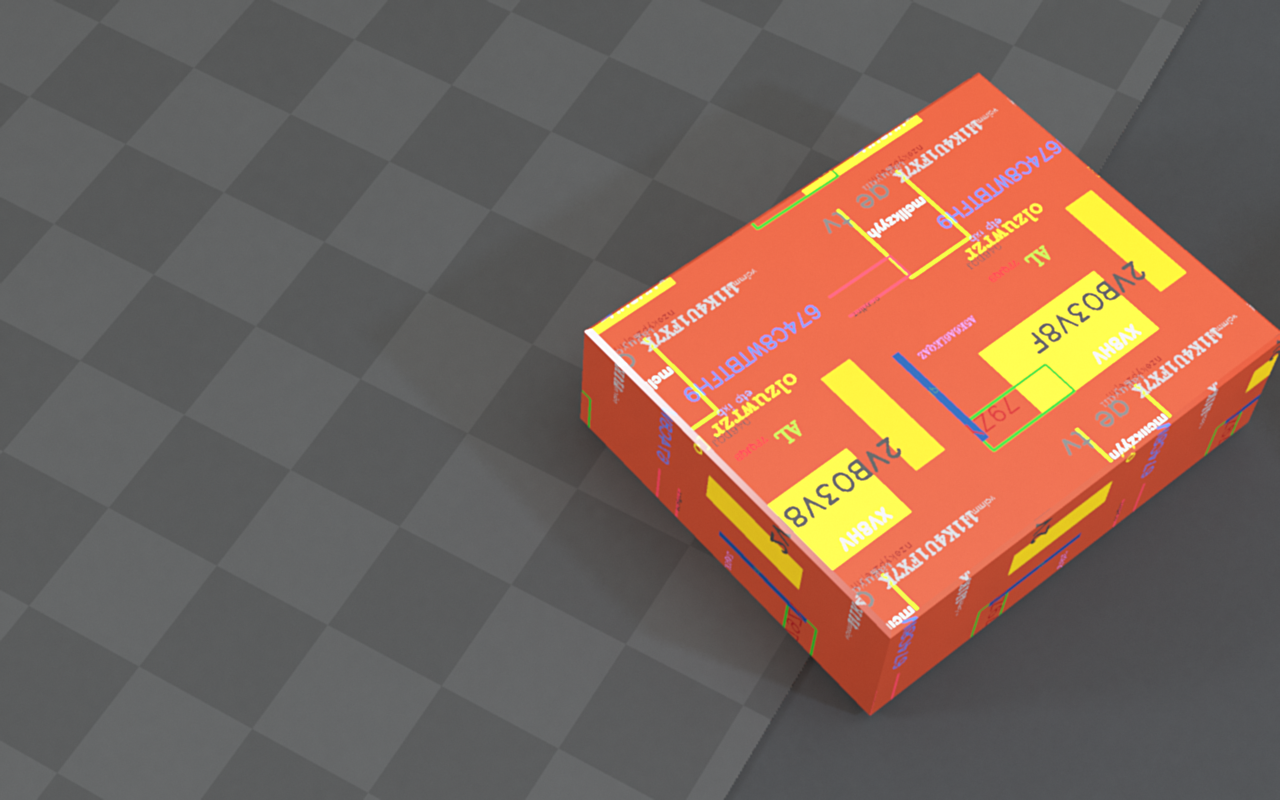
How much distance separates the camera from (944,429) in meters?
0.400

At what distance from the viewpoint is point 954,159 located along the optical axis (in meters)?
0.431

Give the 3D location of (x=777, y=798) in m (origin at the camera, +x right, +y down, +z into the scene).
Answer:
(0.021, 0.062, 0.394)

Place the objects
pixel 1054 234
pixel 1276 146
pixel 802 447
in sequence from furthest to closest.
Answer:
pixel 1276 146
pixel 1054 234
pixel 802 447

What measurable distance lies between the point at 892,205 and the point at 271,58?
12.5cm

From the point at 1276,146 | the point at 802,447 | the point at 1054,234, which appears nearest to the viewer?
the point at 802,447

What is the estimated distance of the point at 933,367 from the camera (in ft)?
1.335

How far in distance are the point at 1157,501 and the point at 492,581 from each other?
0.370 feet

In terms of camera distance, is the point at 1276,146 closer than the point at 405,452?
No

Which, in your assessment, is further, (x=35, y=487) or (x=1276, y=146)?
(x=1276, y=146)

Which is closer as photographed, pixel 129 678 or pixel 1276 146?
pixel 129 678

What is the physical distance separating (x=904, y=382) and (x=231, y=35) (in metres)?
0.153

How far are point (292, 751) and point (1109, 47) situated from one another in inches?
8.20

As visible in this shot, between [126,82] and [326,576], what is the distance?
11.2 centimetres

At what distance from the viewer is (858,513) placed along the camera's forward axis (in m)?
0.391

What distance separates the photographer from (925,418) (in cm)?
40.1

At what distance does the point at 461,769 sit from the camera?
1.291 feet

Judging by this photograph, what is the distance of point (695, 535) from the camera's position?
418 millimetres

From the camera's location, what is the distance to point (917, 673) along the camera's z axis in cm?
40.3

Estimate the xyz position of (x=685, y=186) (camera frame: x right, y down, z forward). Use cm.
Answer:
(0.8, -3.9, 46.0)

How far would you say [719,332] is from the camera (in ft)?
1.341

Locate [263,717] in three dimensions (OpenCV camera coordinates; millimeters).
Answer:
(-59, 50, 397)
